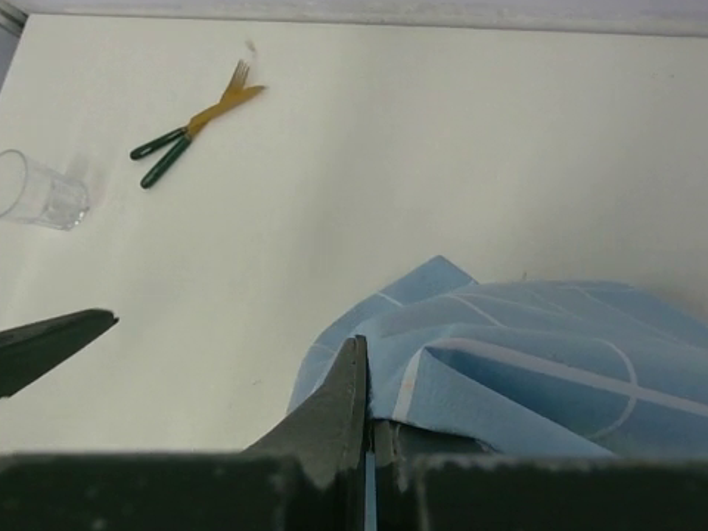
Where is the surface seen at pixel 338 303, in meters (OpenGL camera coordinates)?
(-0.014, -0.036, -0.554)

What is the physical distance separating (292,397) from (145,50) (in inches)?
19.90

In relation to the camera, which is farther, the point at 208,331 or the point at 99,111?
the point at 99,111

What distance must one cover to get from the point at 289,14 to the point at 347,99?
13.6cm

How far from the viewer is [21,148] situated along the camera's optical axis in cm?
83.3

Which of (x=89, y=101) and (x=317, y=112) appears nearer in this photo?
(x=317, y=112)

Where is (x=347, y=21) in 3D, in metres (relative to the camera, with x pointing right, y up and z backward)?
(-0.007, 0.261, -0.623)

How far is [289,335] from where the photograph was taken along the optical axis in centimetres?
57.0

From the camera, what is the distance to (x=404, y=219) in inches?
21.41

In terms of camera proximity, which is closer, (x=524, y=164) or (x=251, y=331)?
(x=524, y=164)

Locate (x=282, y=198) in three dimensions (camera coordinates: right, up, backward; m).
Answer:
(-0.075, 0.070, -0.611)

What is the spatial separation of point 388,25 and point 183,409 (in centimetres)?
45.4

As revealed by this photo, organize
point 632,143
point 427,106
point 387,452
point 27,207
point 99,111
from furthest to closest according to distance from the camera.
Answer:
point 99,111, point 27,207, point 427,106, point 632,143, point 387,452

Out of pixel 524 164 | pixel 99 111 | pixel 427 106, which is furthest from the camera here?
pixel 99 111

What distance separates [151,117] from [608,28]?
1.730ft

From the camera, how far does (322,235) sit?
22.83 inches

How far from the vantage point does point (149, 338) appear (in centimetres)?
64.9

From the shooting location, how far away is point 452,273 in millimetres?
509

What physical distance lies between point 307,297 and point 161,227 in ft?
0.726

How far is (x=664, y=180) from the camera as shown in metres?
0.452

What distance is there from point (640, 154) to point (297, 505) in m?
0.501

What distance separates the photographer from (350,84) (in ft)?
1.988

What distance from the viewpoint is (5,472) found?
34 mm
